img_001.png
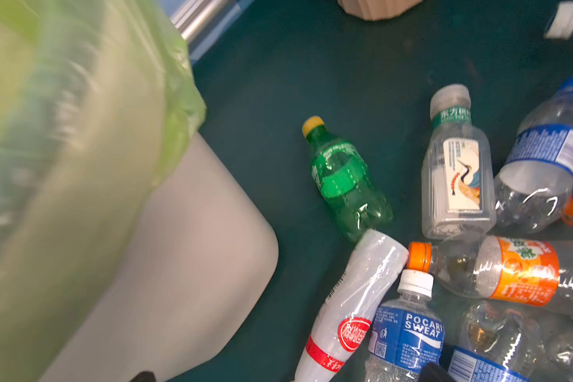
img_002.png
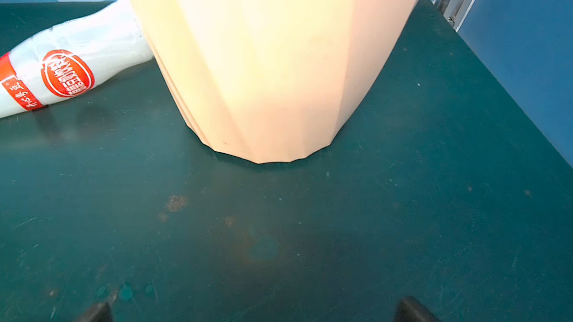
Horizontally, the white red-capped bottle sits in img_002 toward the left.
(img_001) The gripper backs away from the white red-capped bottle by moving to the left.
